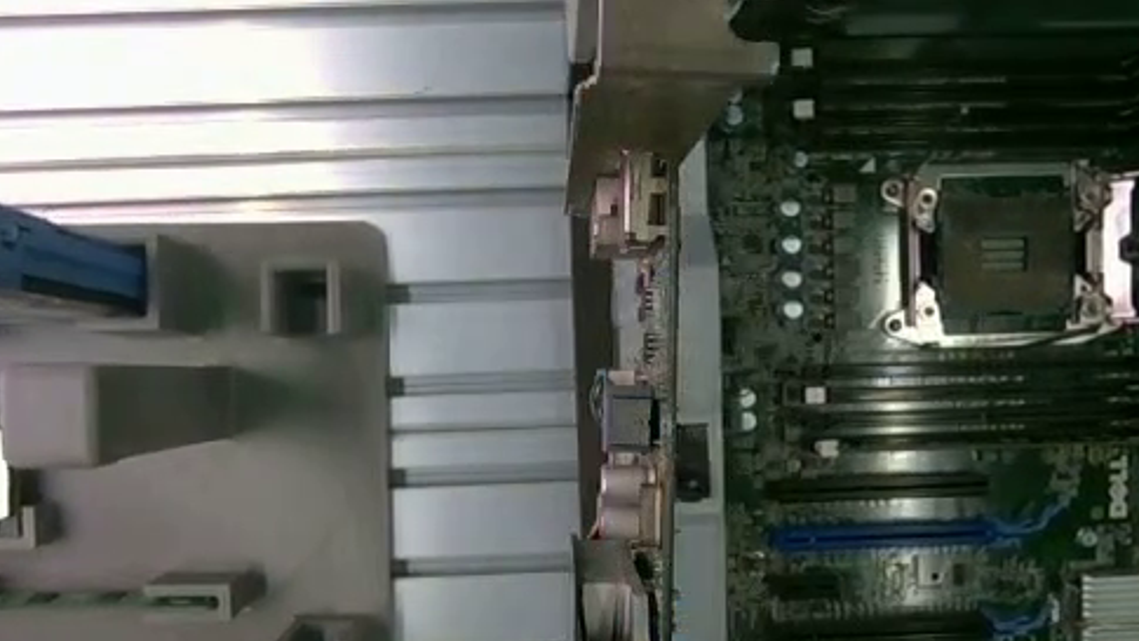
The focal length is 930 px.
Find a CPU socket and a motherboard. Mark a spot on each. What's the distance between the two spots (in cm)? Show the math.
CPU socket: at (1003, 240), depth ~ 38.4 cm
Motherboard: at (1025, 287), depth ~ 38.4 cm
Difference in the image plane ~ 2.2 cm
Depth difference = 38.4 - 38.4 = 0.0 cm
Total distance = sqrt(difference in the image plane**2 + depth difference**2) = sqrt(2.2**2 + 0.0**2) = 2.2 cm
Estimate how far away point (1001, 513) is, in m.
0.389
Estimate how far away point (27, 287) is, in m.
0.284
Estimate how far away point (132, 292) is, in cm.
35.4
